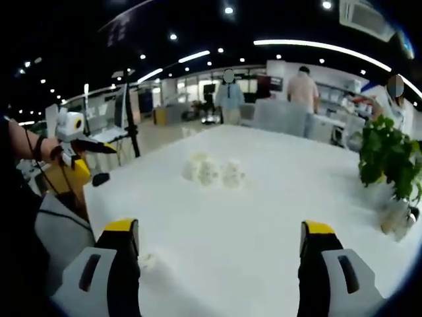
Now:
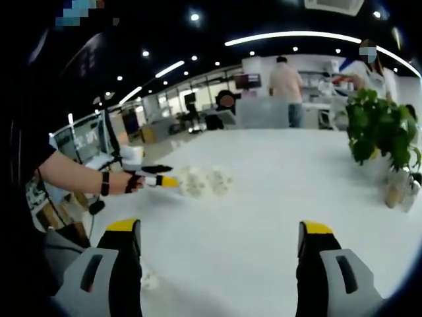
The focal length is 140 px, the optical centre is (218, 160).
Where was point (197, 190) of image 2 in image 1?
[209, 179]
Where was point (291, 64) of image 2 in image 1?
[312, 75]
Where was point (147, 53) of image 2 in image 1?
[175, 37]
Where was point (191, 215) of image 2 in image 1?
[199, 202]
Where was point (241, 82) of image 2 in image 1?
[263, 82]
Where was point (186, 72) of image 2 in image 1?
[209, 63]
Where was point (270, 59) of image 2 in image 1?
[295, 66]
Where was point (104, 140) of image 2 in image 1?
[121, 114]
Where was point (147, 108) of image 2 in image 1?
[164, 91]
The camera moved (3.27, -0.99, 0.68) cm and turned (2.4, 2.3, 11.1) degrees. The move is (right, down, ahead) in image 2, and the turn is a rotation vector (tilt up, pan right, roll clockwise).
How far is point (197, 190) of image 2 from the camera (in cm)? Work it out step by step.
Match in image 1: (209, 179)
Lens distortion: small
Without the rotation = (209, 179) rotated by (-2.4, -2.3, -11.1) degrees = (208, 187)
Disparity in x = 208 − 197 = 11 px
Pixels from centre = 208 − 218 = -10 px
Depth = (focal length × move right − pixels from centre × move ahead) ÷ disparity = (140 × 3.27 − (-10) × 0.68) ÷ 11 = (457.8 − (-6.8)) ÷ 11 = 464.6 ÷ 11 = 42.2 cm
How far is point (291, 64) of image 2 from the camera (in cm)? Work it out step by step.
Match in image 1: (312, 75)
Lens distortion: too large to triangulate
Estimated depth ≈ 349.9 cm
